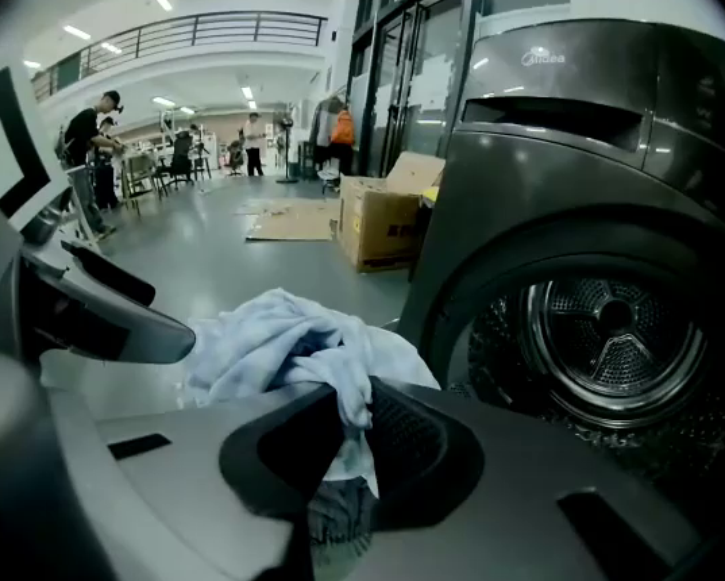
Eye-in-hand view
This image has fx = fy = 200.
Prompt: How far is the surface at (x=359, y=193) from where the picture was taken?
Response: About 96.6 cm.

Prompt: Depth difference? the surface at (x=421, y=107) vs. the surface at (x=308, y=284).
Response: About 36.3 cm.

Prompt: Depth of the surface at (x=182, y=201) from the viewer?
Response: About 198.8 cm.

